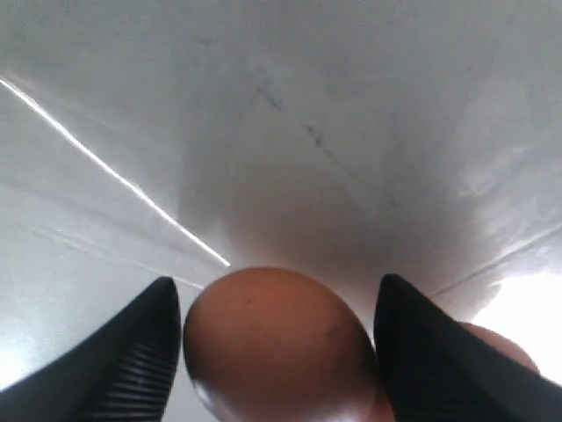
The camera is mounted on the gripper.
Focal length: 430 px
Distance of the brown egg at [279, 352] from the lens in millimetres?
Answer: 99 millimeters.
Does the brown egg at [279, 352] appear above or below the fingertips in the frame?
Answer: Below.
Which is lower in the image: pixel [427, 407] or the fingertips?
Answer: Pixel [427, 407].
